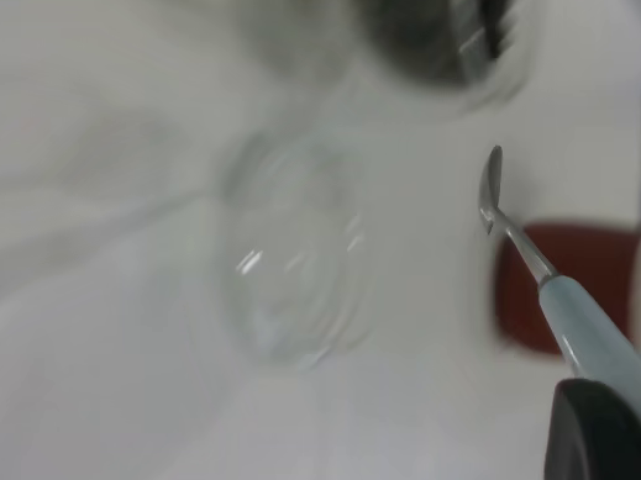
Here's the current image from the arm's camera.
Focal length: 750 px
Operator: At what distance from the camera does the surface at (566, 8) appear? (in centimetres) Answer in JSON.
Robot: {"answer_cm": 59.0}
Operator: How far from the camera would you say the surface at (173, 196) is? (in centimetres) Answer in JSON.
Robot: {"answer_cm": 24.2}
Operator: Work out how far the surface at (229, 158) is from the camera's viewpoint. (in centimetres) Answer in JSON.
Robot: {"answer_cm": 26.4}
Operator: In terms of distance to the camera, which is greater: the surface at (88, 332) or the surface at (485, 247)? Answer in JSON.
Robot: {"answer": "surface at (485, 247)"}
Operator: From this vantage point, how far off is the surface at (455, 426)? (in centimetres) Answer in JSON.
Robot: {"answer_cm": 44.0}
